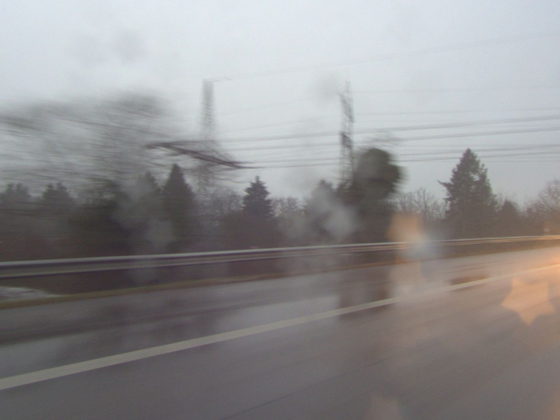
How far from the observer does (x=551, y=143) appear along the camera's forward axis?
40026 mm

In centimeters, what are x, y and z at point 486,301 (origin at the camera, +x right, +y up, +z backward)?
(391, -170, -867)

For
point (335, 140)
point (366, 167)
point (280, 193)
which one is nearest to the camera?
point (366, 167)

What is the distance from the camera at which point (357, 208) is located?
23.7 m

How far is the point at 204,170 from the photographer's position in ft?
58.0

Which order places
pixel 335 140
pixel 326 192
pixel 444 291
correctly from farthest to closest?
pixel 326 192, pixel 335 140, pixel 444 291

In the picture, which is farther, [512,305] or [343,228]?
[343,228]

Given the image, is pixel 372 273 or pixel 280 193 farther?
pixel 280 193

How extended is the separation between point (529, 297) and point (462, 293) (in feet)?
3.98

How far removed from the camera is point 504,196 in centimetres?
7070

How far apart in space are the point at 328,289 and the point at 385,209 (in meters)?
13.8

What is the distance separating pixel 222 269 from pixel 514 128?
2709 cm

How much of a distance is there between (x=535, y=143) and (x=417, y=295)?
37.1 m

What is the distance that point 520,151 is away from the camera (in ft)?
145

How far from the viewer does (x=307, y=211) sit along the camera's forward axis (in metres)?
79.1

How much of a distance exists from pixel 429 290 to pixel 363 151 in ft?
45.0

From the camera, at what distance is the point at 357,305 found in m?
22.1

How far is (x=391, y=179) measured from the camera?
2223 centimetres

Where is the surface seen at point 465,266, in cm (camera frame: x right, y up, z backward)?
(629, -186, -1544)

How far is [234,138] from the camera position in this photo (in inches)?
1391

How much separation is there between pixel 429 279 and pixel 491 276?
7.19ft

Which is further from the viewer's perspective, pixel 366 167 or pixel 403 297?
pixel 366 167

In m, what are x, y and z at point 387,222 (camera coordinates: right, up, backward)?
(5.70, -0.66, -23.89)
